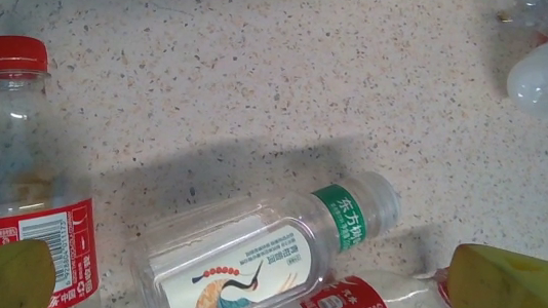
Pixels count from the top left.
Q: If the screen darkens row by row starting at the top, which of the white-labelled bottle at (216,267) or the smaller red-capped bottle at (22,187) goes dark first?
A: the smaller red-capped bottle
Q: If the smaller red-capped bottle at (22,187) is struck on the side facing toward the white-labelled bottle at (216,267), which way does it get knocked from the camera's view, right or left?
A: left
Q: If this photo were flipped top-to-bottom, on which side of centre would the smaller red-capped bottle at (22,187) be: left or right?
A: left
